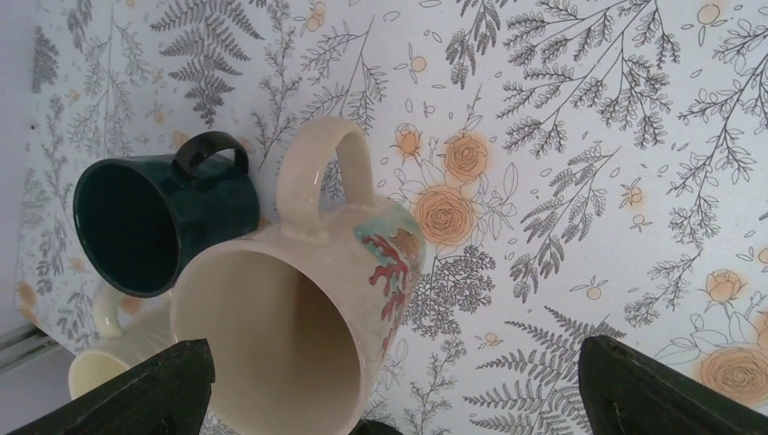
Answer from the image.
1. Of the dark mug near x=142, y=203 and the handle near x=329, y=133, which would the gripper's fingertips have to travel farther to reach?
dark mug
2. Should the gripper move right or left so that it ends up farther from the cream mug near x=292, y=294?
right
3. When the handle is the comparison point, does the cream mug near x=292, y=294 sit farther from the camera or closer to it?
farther
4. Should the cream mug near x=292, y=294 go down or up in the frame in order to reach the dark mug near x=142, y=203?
up
